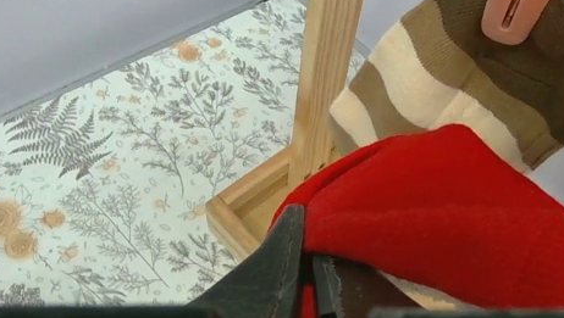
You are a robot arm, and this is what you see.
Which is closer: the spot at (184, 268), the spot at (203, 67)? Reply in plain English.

Of the spot at (203, 67) and the spot at (184, 268), the one nearer the lens is the spot at (184, 268).

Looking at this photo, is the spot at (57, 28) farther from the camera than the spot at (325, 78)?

Yes.

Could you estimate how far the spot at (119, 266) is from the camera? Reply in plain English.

Relative to the camera, the spot at (119, 266) sits at a depth of 530 mm.

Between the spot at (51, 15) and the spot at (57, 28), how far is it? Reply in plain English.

The direct distance between the spot at (57, 28) and the spot at (51, 15) works out to 22 mm.

